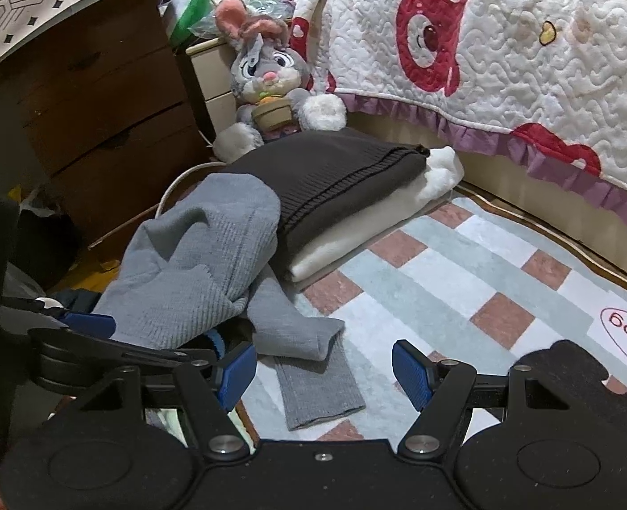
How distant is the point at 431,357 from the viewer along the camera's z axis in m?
0.37

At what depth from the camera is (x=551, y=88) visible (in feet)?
1.15

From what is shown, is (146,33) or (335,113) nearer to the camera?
(146,33)

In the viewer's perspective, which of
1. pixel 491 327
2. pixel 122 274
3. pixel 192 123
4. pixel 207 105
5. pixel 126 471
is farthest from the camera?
pixel 207 105

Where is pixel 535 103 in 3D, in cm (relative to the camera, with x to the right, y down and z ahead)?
(34.1, -24.1, 38.9)

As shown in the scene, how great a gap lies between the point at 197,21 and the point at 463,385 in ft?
3.15

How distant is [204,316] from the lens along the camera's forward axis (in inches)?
13.73

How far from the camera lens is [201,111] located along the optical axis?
844 mm

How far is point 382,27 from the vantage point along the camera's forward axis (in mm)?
582

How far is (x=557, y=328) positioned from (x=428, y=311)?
0.606ft

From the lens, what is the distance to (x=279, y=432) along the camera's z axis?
33.8cm

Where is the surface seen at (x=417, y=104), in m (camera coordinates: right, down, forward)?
(0.215, -0.319, 0.620)

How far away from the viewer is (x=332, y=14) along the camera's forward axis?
66.0cm

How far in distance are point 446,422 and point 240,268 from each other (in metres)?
0.34

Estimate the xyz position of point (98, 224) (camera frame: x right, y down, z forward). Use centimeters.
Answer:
(-46.0, -7.1, 59.8)

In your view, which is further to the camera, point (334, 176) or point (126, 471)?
point (334, 176)

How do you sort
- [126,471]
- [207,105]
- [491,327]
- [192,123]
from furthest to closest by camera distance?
1. [207,105]
2. [192,123]
3. [491,327]
4. [126,471]

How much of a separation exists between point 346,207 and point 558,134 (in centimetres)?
35.8

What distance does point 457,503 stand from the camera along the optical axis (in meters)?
0.04

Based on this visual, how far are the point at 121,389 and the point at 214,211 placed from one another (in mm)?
344

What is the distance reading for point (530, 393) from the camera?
2.82 inches

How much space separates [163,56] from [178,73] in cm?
5.3

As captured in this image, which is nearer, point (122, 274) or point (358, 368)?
point (358, 368)
